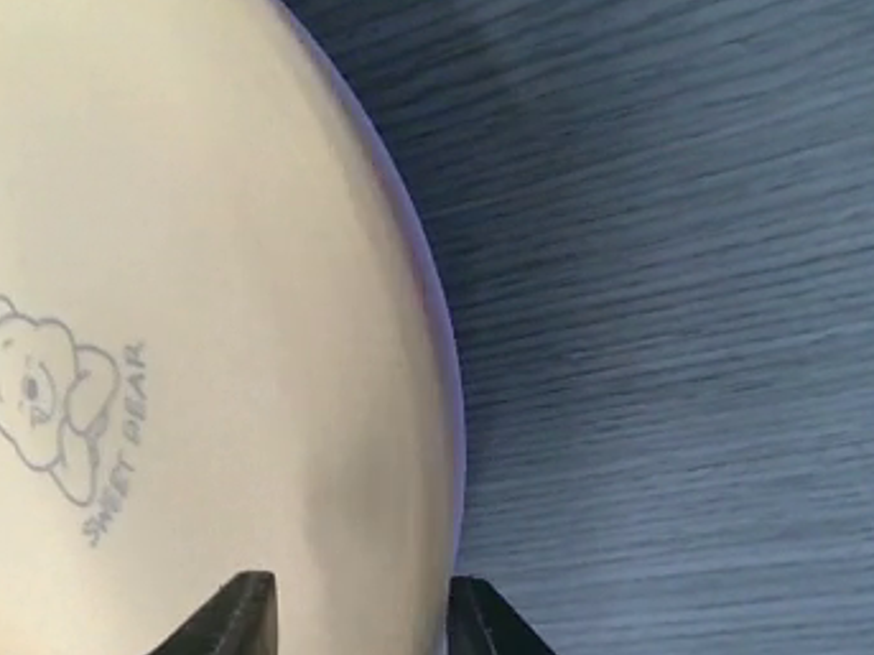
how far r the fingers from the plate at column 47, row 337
Measured at the fingertips, my distance to the plate at column 47, row 337 is 84 millimetres.
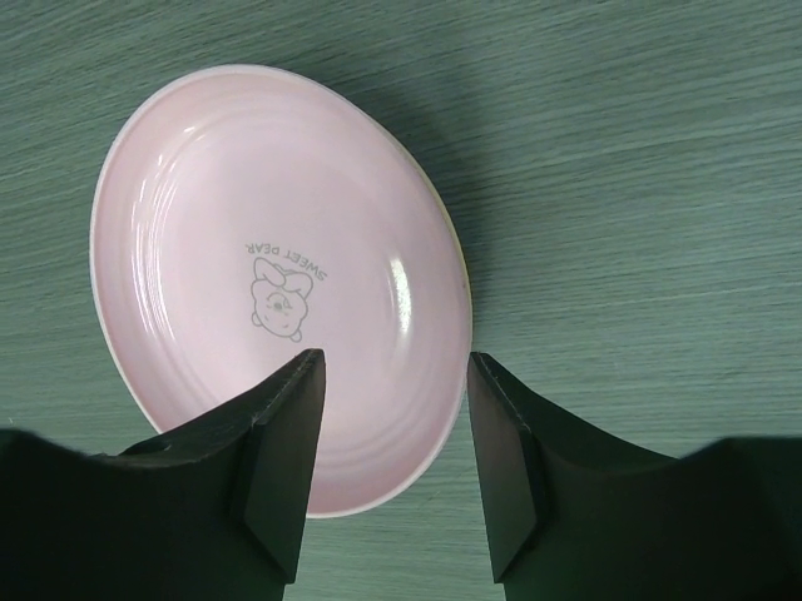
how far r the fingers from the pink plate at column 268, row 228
Measured at the fingertips, my distance to the pink plate at column 268, row 228 is 115 millimetres.
